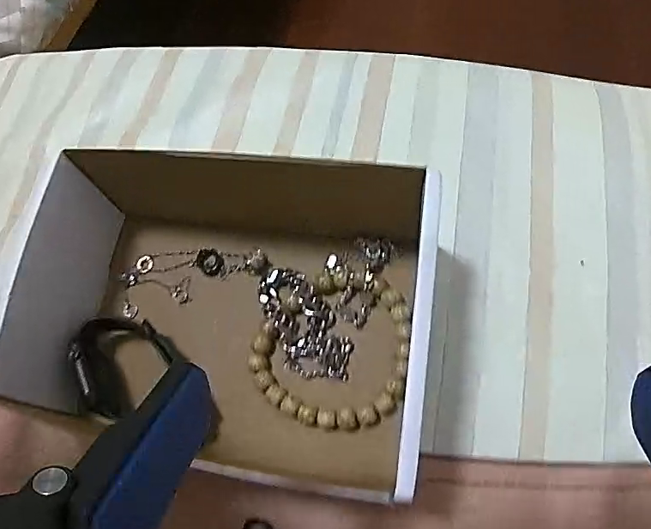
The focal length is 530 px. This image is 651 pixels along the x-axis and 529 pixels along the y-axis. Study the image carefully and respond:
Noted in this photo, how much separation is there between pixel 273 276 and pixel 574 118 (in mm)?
182

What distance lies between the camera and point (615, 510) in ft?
0.629

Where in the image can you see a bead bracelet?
[330, 414]

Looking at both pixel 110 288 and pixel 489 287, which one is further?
pixel 110 288

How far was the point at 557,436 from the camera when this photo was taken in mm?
210

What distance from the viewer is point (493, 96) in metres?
0.276

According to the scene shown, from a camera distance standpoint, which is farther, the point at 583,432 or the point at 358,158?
the point at 358,158

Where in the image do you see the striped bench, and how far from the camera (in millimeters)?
[562, 255], 238 millimeters

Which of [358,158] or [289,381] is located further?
[358,158]

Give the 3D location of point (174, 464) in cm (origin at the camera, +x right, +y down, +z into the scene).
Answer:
(-3.0, 3.8, 9.3)

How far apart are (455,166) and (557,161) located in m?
0.055

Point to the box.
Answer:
(21,272)

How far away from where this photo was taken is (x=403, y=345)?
23.1cm

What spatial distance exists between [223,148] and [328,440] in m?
0.167

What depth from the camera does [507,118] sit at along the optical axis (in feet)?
0.884

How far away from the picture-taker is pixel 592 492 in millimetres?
197

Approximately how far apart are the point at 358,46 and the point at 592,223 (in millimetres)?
744

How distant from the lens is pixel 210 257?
0.268 metres

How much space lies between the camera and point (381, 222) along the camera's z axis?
0.774ft

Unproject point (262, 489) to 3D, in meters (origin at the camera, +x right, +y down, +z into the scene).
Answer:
(-0.032, 0.101, 0.224)
